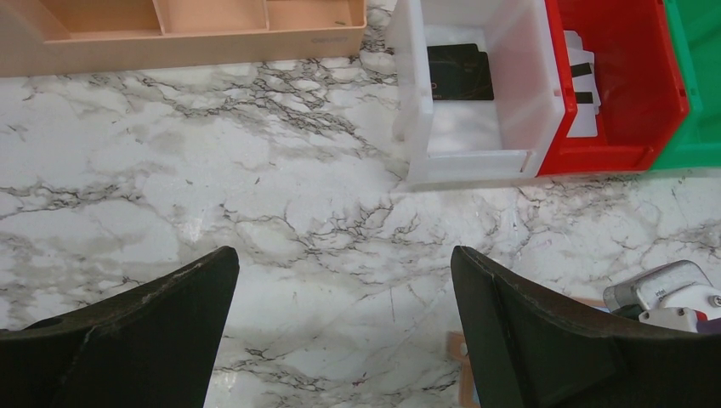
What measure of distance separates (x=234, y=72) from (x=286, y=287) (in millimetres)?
196

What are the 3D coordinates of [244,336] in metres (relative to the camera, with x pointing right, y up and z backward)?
(-0.096, -0.102, -0.294)

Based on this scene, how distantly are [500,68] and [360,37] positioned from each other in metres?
0.139

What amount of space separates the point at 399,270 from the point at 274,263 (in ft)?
0.353

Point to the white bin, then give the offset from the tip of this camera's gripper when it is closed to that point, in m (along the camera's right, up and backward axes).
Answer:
(412, 102), offset (0.046, 0.103, -0.142)

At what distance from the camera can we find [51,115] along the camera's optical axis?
0.297 meters

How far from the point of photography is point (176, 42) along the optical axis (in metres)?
0.291

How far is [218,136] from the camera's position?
31.7 centimetres

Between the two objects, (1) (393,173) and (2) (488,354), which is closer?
(2) (488,354)

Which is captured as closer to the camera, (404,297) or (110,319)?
(110,319)

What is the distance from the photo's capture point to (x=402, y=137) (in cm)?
34.1

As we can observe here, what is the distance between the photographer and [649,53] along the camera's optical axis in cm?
33.2

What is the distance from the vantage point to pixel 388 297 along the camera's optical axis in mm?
319

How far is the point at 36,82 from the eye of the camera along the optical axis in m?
0.299

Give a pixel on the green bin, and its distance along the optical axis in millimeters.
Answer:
(693,149), 347 millimeters

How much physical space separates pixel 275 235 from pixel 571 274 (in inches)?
11.03

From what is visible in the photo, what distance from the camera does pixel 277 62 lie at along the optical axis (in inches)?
13.30

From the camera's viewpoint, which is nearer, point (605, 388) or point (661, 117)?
point (605, 388)

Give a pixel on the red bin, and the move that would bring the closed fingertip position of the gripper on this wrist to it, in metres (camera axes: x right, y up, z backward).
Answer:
[595,159], offset (0.217, 0.063, -0.183)

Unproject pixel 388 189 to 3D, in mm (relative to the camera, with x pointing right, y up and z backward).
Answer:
(22, 17, -335)
